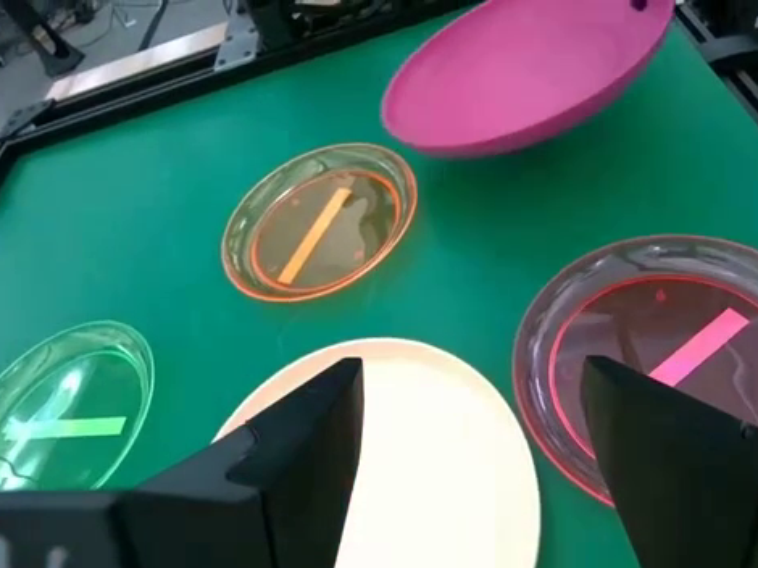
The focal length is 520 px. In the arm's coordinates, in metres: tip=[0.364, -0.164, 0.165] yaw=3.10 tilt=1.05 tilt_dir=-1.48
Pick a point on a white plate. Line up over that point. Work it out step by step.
White plate: at (403, 436)
Going straight down, the gripper lands at: (525, 558)
Offset right in the image ≈ -0.056 m
Offset up in the image ≈ 0.063 m
Image right, in the arm's axes = (cos(yaw), sin(yaw)) = (cos(3.10), sin(3.10)) = (-0.999, 0.042)
Image up, in the arm's axes = (-sin(yaw), cos(yaw)) = (-0.042, -0.999)
Move = offset right * image right + offset up * image up = -0.056 * (-0.999, 0.042) + 0.063 * (-0.042, -0.999) = (0.053, -0.065) m
Goal = tip + move = (0.364, -0.164) + (0.053, -0.065) = (0.417, -0.229) m
Length of the move = sqrt(0.053^2 + (-0.065)^2) = 0.084 m
Lined up to begin with (within 0.02 m)? 0.084 >= 0.02, so no
